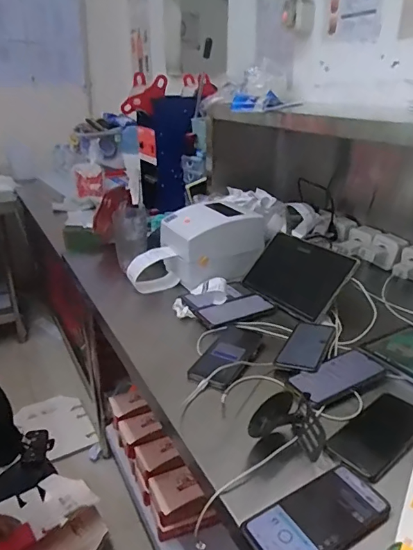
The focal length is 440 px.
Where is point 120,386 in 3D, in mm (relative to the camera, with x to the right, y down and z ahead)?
(-360, 468, 1852)

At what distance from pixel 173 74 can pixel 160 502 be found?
2121mm

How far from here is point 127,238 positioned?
53.74 inches

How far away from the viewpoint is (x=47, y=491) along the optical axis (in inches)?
54.55

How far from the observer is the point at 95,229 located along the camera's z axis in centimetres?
139.9

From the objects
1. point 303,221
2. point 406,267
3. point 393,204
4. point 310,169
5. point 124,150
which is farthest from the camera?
point 124,150

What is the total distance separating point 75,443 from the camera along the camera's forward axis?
2071 mm

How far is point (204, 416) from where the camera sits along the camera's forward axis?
2.379ft

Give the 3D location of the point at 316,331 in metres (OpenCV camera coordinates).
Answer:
(0.225, 0.115, 0.903)

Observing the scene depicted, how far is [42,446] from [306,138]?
1407mm

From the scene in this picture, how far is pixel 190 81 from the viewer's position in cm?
194.2

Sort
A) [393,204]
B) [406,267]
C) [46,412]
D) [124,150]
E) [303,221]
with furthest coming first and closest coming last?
1. [124,150]
2. [46,412]
3. [393,204]
4. [303,221]
5. [406,267]

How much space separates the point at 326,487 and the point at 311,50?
1402mm

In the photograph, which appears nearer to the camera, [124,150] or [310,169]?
[310,169]

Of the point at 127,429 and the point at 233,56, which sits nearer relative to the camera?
the point at 127,429

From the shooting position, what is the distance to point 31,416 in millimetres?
1992

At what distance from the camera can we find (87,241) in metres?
1.433

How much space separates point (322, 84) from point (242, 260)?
762mm

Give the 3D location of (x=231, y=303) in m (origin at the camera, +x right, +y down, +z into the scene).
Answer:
(0.059, 0.066, 1.022)

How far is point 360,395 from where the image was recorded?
0.739m

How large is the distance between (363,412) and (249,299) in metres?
0.407

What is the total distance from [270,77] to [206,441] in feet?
3.873

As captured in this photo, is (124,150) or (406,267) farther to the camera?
(124,150)
